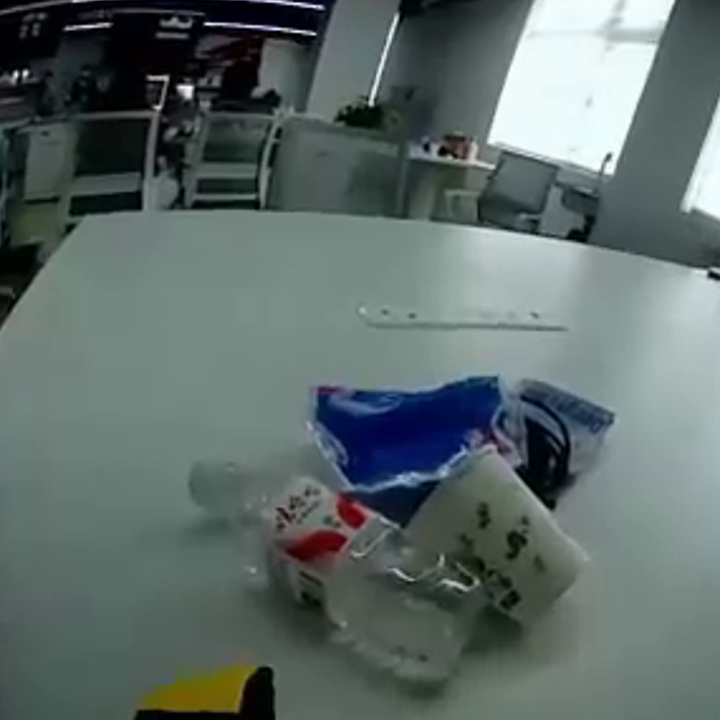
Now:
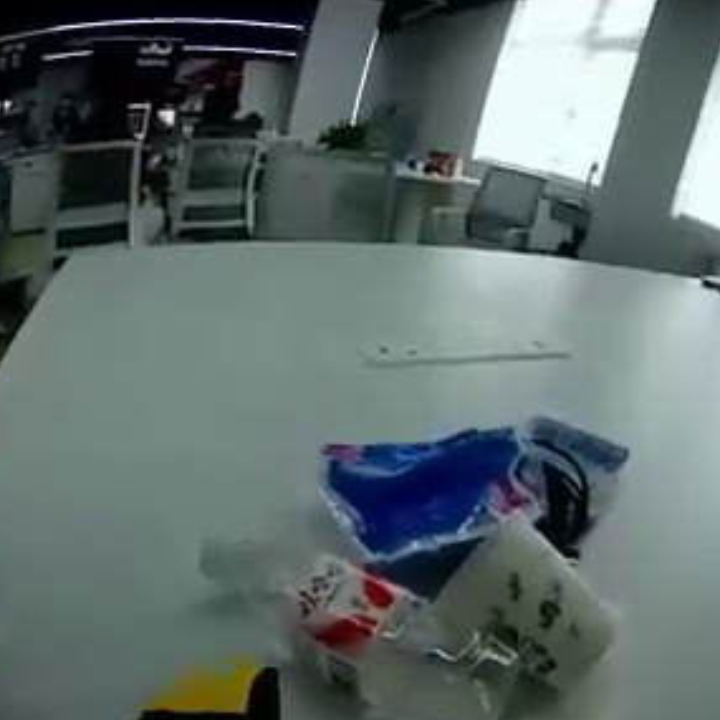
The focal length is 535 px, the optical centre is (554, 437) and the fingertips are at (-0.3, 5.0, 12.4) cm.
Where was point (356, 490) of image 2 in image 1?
[342, 424]
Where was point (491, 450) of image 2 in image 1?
[475, 398]
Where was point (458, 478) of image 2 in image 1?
[442, 423]
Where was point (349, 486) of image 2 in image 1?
[336, 420]
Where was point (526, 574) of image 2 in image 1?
[495, 505]
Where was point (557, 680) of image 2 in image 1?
[520, 614]
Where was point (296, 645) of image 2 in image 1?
[270, 565]
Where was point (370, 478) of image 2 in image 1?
[355, 414]
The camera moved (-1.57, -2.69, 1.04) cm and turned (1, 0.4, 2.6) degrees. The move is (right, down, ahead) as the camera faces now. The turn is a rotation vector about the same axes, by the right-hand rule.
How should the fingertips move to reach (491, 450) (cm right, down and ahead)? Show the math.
Same point in image 1: (475, 398)
Lens distortion: small
With the camera's turn undone = (475, 398) rotated by (-1, -0.4, -2.6) degrees = (470, 411)
Disparity in y = 411 - 450 = -39 px
Pixels from centre = 411 - 437 = -26 px
Depth = (focal length × move down - pixels from centre × move ahead) / disparity = (535 × (-2.69) - (-26) × 1.04) / (-39) = (-1439.15 - (-27.04)) / (-39) = -1412.11 / (-39) = 36.2 cm
Right of the camera = (x - centre x) × depth / focal length = (491 - 554) × 36.2 / 535 = -4.3 cm
Down from the camera = (y - centre y) × depth / focal length = (450 - 437) × 36.2 / 535 = 0.9 cm
Offset = (right, down, depth) - fingertips = (-4.3, 0.9, 36.2) - (-0.3, 5.0, 12.4) = (-4.0, -4.1, 23.8) cm
Between the fingers? no
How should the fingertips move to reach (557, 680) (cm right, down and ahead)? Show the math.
Same point in image 1: (520, 614)
Lens distortion: too large to triangulate
Estimated depth ≈ 25.2 cm
Right of the camera ≈ 0.2 cm
Down from the camera ≈ 12.4 cm
Offset = (right, down, depth) - fingertips = (0.2, 12.4, 25.2) - (-0.3, 5.0, 12.4) = (0.5, 7.4, 12.8) cm
Between the fingers? no
